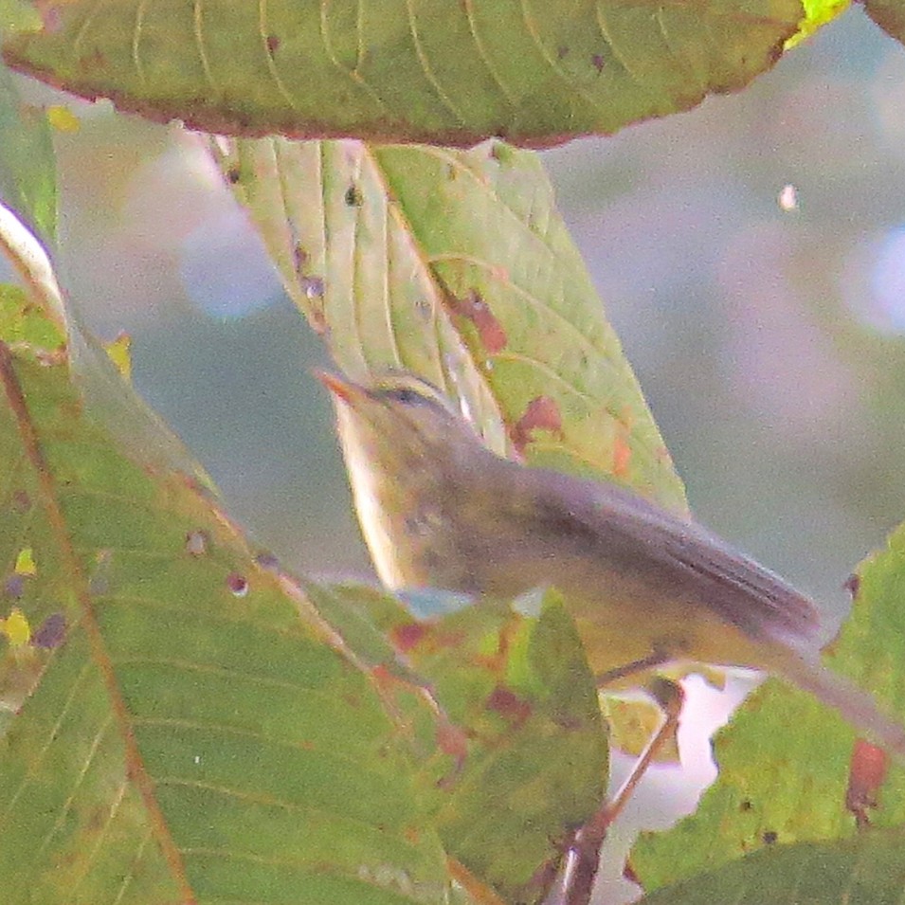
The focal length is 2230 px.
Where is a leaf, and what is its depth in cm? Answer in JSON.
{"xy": [457, 292], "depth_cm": 31.4}
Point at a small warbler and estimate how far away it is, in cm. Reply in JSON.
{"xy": [572, 550], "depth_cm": 36.1}
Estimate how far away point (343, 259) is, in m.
0.304
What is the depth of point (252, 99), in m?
0.238
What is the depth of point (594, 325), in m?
0.319
